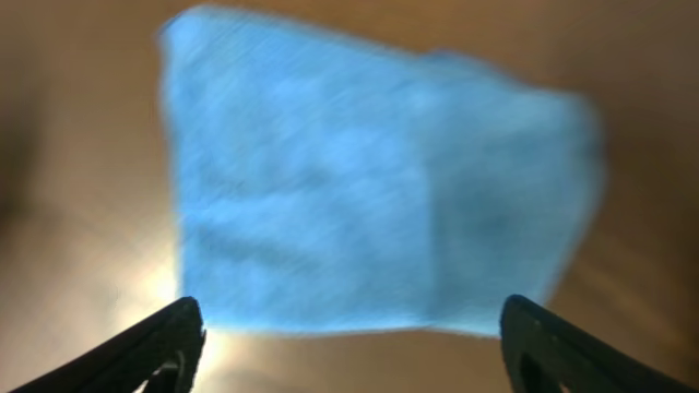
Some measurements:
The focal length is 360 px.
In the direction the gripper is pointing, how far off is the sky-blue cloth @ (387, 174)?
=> 178 millimeters along the approach axis.
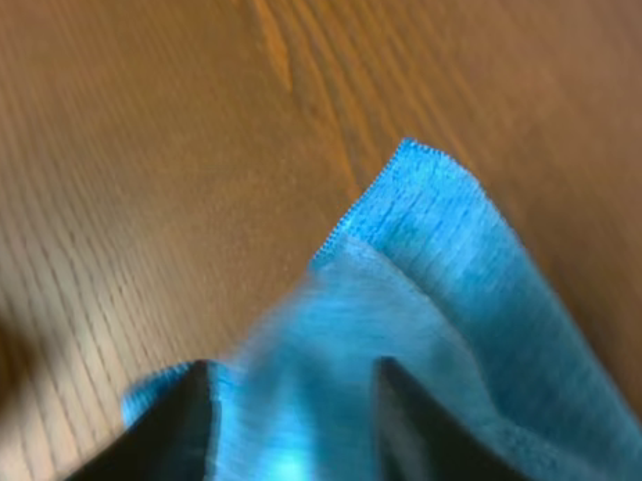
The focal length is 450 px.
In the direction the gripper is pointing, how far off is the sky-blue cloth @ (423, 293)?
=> 114 millimeters along the approach axis.
